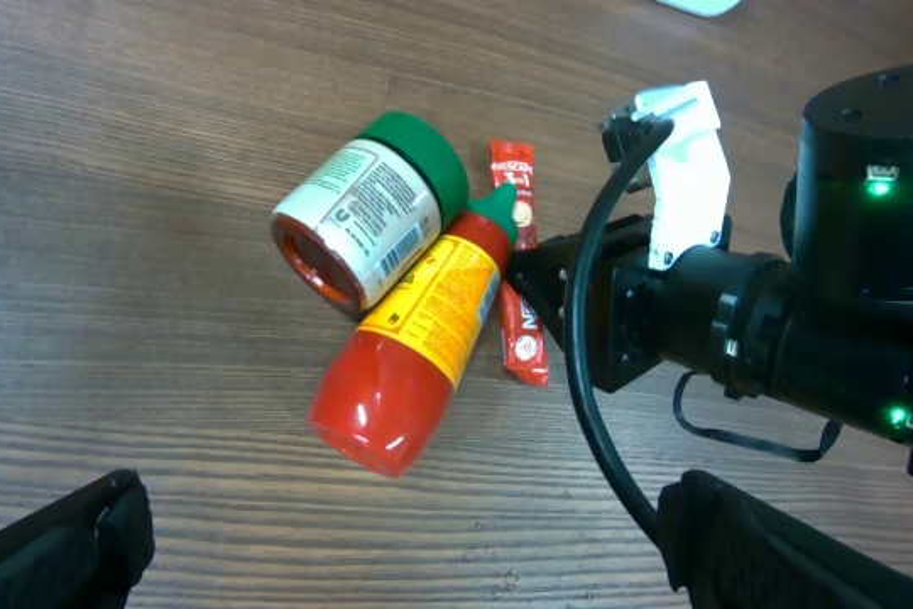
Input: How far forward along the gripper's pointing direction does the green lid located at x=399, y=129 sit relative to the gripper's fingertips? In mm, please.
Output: Approximately 205 mm.
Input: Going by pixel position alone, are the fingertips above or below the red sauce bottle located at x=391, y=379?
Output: In the image, the fingertips are below the red sauce bottle located at x=391, y=379.
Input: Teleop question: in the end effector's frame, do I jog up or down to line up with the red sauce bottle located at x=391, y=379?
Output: Shift down.
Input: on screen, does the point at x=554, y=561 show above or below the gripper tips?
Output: In the shot, the point at x=554, y=561 is below the gripper tips.
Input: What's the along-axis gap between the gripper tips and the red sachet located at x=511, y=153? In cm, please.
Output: I'd say 28.4 cm.
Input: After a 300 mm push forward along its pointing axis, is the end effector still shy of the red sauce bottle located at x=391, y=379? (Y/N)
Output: N
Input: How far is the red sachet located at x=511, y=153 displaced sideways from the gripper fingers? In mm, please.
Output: 62 mm to the right, more or less.
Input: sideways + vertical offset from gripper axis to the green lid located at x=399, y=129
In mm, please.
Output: Shift 6 mm to the left and 32 mm up.
